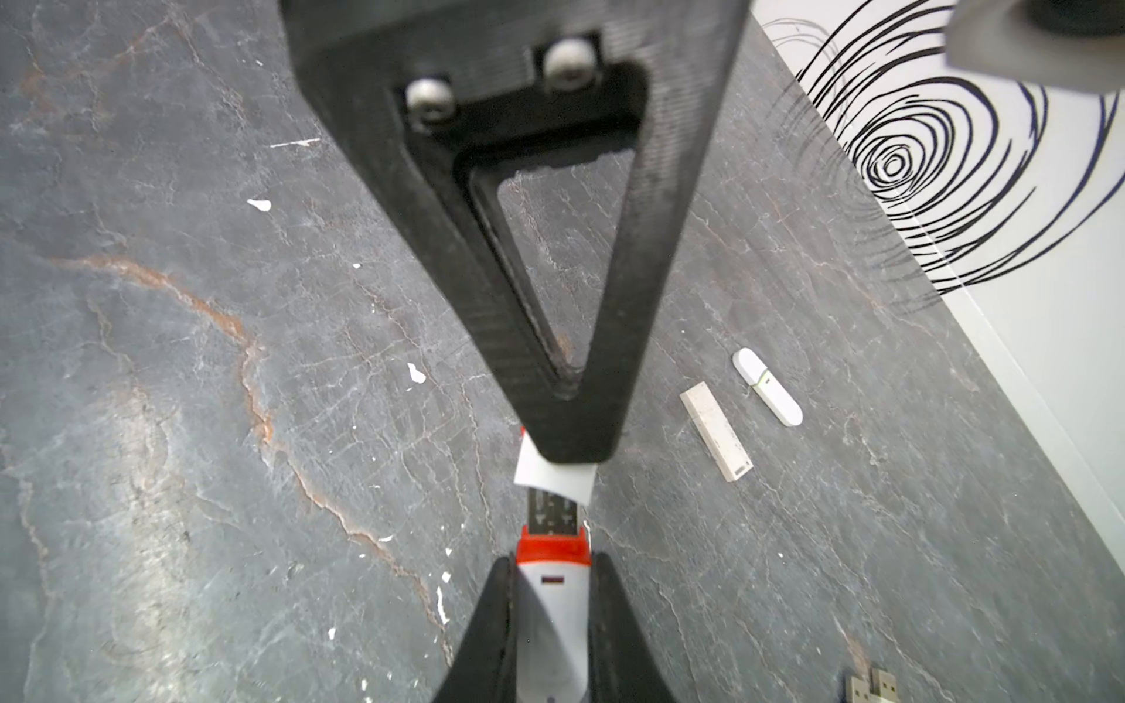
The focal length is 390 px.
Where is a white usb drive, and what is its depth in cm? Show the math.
Location: (771, 391)
Opposite edges: (737, 351), (799, 423)
Size in pixels = sqrt((799 - 737)^2 + (423 - 351)^2) = 95 px
Real size ≈ 6.1 cm
Distance from the camera = focal length * real size / size in pixels = 390 * 6.1 / 95 = 25.0 cm
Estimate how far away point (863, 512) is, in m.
0.265
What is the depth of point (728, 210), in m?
0.339
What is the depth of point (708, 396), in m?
0.248
